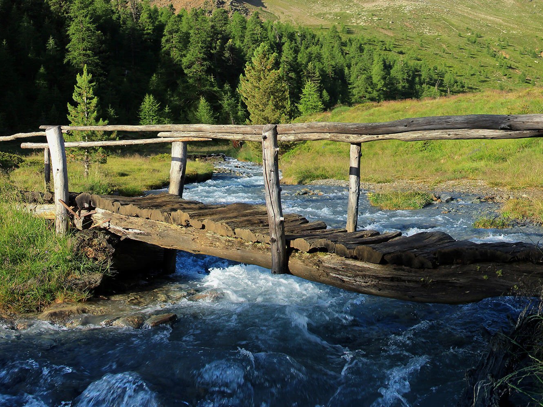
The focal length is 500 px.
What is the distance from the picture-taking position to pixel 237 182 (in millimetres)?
22689

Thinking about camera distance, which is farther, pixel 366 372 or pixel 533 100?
pixel 533 100

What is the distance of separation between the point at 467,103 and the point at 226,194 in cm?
2100

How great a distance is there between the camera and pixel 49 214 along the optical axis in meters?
8.91

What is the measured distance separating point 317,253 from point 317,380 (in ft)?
4.30

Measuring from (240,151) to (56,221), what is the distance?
3283 cm

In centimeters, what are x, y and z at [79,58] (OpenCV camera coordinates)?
(-2304, -1741, 6066)

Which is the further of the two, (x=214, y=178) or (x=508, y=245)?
(x=214, y=178)

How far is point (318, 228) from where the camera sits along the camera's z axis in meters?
6.51

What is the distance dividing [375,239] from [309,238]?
2.40 ft

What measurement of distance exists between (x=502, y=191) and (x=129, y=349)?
1390cm

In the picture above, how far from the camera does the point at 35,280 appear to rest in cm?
718

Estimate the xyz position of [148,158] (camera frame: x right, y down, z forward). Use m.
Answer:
(-8.23, -3.00, 33.60)

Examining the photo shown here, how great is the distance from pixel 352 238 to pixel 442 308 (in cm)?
214

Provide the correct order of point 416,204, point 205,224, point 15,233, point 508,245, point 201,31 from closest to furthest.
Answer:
1. point 508,245
2. point 205,224
3. point 15,233
4. point 416,204
5. point 201,31

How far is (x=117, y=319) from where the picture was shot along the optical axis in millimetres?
6530

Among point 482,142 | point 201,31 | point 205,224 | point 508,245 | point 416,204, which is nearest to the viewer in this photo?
point 508,245

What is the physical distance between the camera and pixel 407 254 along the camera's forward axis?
4.80 m

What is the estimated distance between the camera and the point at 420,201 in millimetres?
14415

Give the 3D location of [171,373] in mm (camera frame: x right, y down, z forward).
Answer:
(-1016, 1735, 5129)

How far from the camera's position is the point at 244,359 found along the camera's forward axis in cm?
537

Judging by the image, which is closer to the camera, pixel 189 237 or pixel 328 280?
pixel 328 280

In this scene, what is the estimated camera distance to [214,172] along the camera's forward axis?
90.0ft
